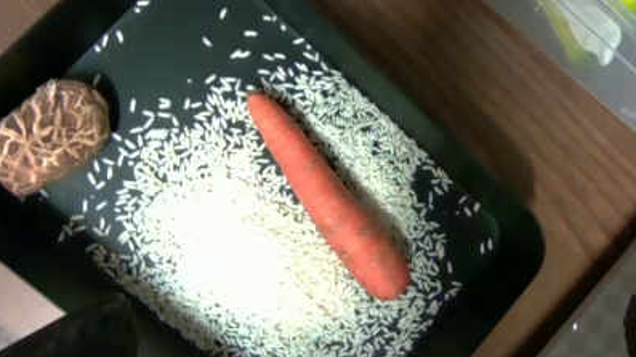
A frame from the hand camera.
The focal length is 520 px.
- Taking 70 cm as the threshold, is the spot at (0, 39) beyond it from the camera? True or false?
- False
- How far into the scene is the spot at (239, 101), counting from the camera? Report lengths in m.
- About 0.298 m
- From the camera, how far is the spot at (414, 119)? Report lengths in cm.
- About 29.3 cm
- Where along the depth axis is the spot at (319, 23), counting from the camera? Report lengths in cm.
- About 28.0 cm
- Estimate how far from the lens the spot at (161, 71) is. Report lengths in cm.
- About 29.4 cm
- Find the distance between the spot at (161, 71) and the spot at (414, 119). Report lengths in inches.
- About 5.6 in
